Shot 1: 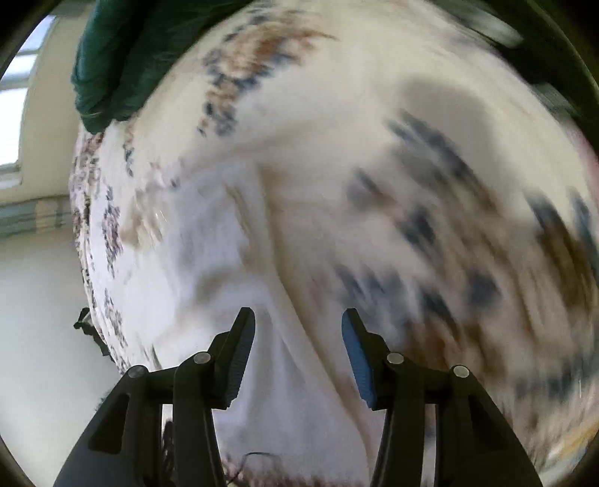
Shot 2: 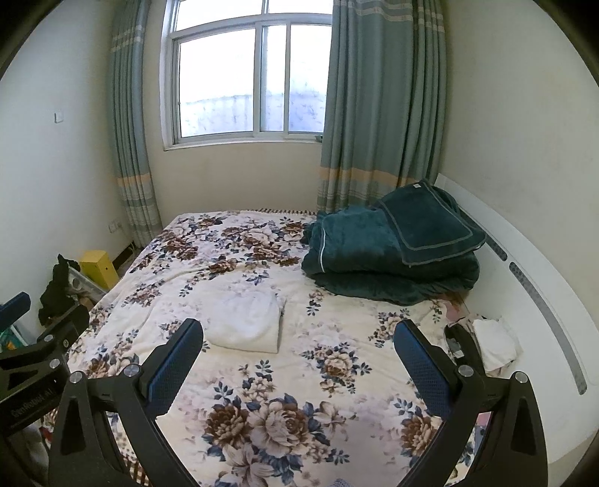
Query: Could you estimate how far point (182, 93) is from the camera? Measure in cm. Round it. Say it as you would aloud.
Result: one hundred sixty-four centimetres
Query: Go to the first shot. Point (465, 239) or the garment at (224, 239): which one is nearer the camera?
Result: point (465, 239)
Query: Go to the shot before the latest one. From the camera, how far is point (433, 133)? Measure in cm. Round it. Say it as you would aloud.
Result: seventeen centimetres
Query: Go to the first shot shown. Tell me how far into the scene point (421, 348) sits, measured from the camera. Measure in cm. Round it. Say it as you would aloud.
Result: twenty-one centimetres
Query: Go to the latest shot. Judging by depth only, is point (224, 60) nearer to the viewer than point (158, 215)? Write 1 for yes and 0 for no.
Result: 1
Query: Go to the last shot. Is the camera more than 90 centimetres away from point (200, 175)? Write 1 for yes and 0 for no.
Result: 1
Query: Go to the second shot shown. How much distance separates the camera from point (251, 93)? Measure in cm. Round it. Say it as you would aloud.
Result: one hundred seventy-one centimetres
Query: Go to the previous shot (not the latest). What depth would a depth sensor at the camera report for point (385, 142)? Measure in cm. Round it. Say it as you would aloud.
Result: twenty centimetres
